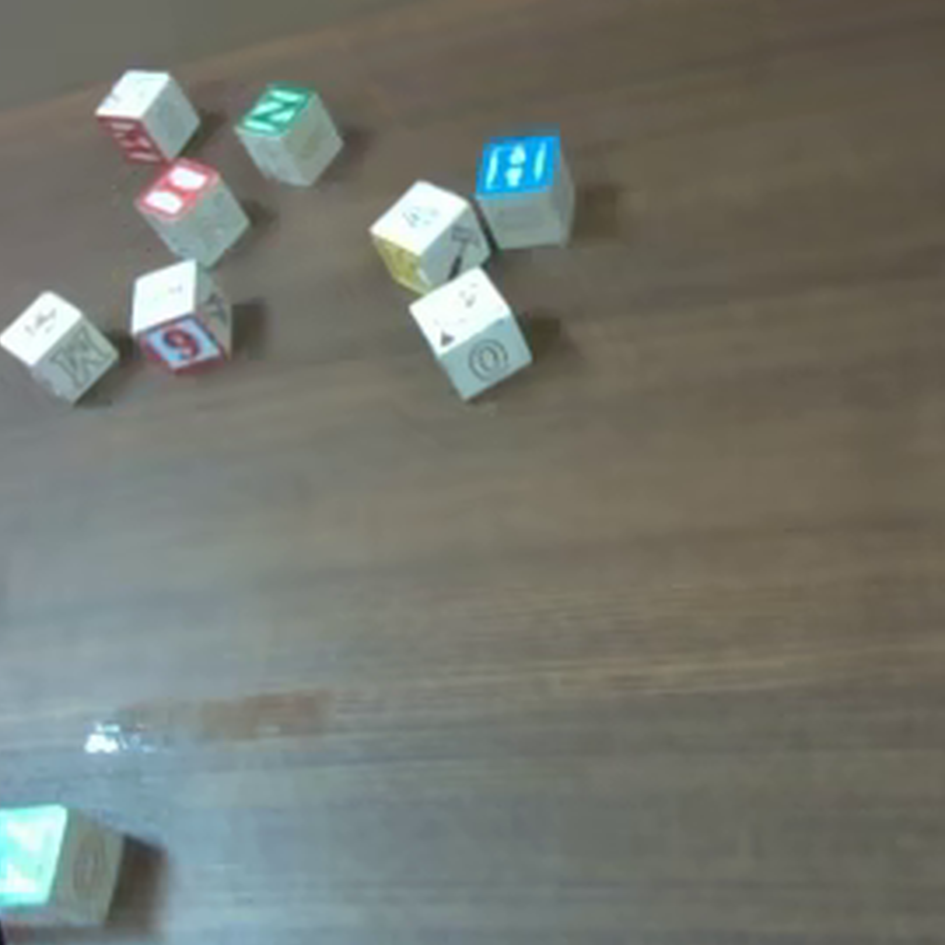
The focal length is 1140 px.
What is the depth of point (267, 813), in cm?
36.5
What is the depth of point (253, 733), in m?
0.38
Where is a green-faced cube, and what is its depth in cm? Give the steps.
Position in the image: (292, 138)
Edge pixels: (260, 170), (320, 101)
Apparent span = √((320 - 260)² + (170 - 101)²) = 91 px
Real span ≈ 4.1 cm
Distance from the camera = focal length · real span / apparent span = 1140 · 4.1 / 91 = 51.4 cm
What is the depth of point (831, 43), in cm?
47.2
